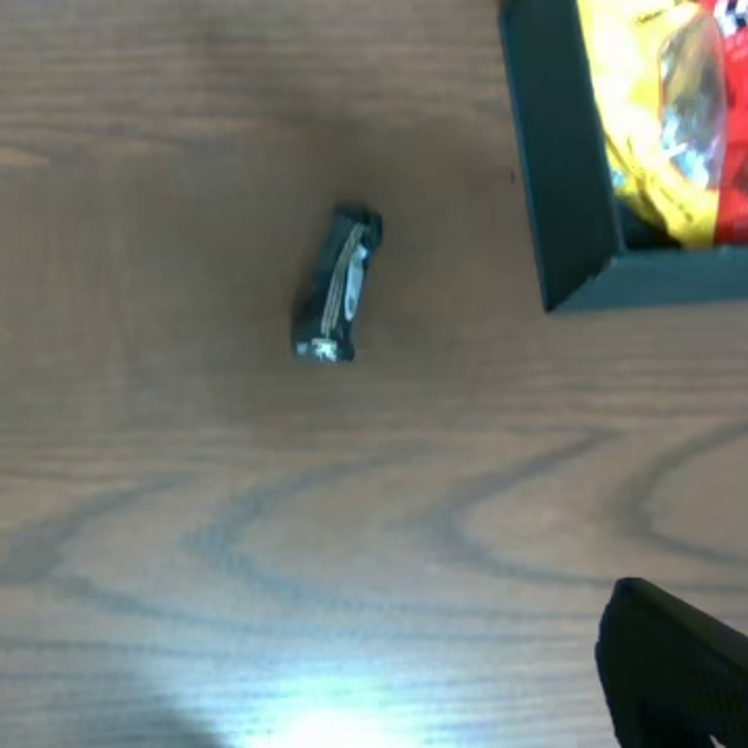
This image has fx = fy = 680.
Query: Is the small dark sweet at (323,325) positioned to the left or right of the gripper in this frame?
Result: right
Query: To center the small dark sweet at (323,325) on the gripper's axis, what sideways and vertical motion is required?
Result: 0.8 in to the right, 2.1 in down
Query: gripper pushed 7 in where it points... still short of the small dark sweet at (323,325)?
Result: yes
